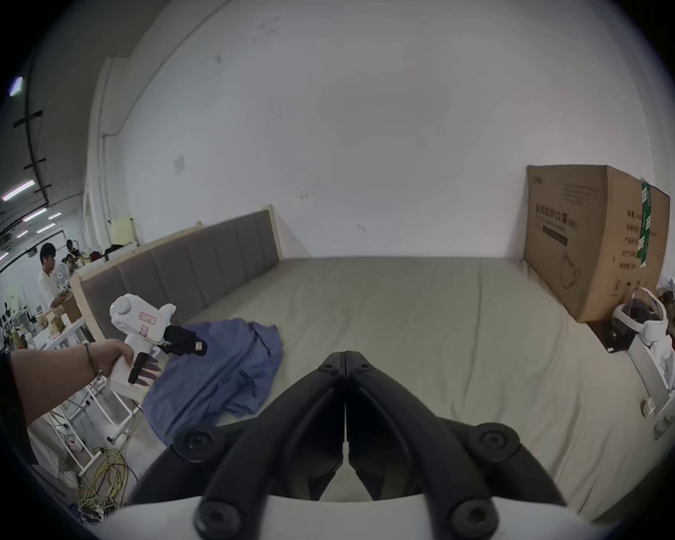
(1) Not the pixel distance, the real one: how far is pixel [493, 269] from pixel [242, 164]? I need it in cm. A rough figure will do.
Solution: 166
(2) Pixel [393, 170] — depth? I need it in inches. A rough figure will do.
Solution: 39
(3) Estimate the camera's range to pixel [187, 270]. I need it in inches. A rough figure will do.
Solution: 31
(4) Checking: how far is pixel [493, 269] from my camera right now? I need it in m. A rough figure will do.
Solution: 0.81
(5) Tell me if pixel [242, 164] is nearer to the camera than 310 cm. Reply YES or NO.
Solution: YES.
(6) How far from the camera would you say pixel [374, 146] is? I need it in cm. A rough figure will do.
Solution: 97
